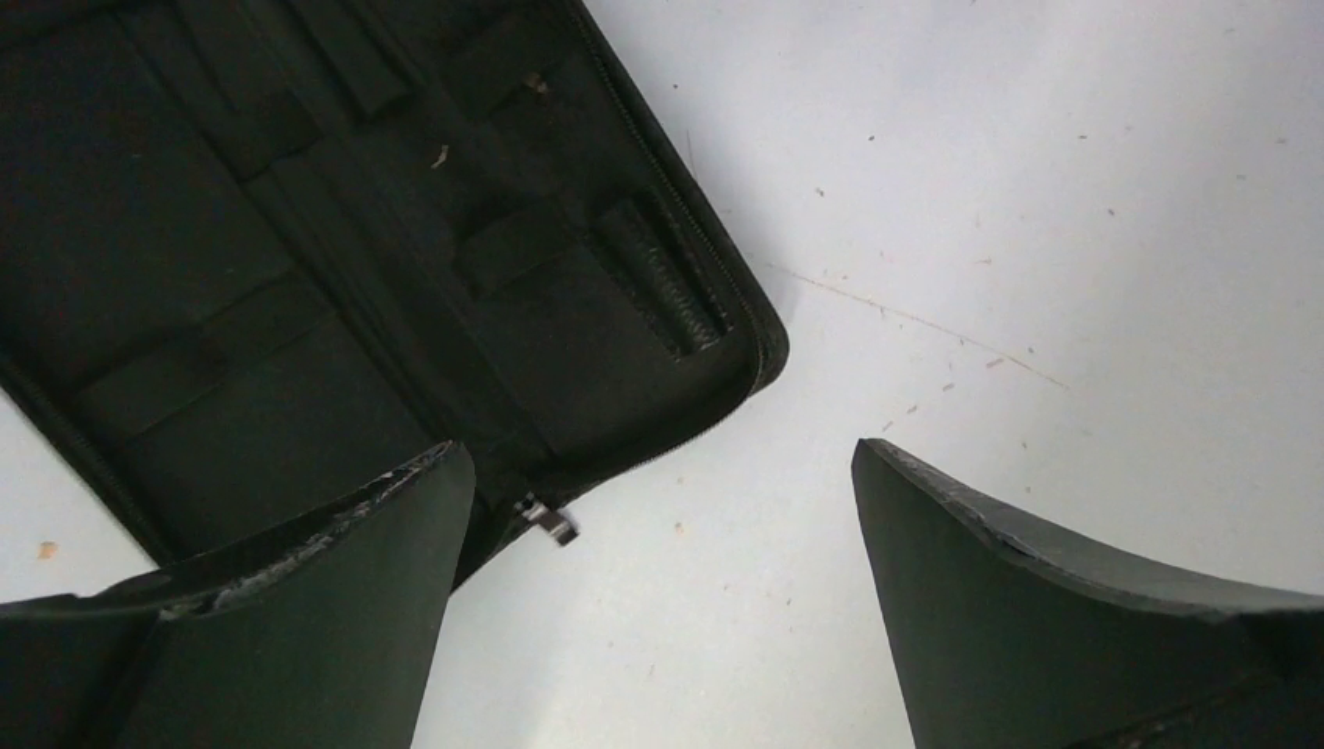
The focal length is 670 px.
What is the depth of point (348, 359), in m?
0.226
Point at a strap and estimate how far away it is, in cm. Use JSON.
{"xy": [177, 373], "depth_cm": 21.9}
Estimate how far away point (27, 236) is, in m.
0.212
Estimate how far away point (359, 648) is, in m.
0.097
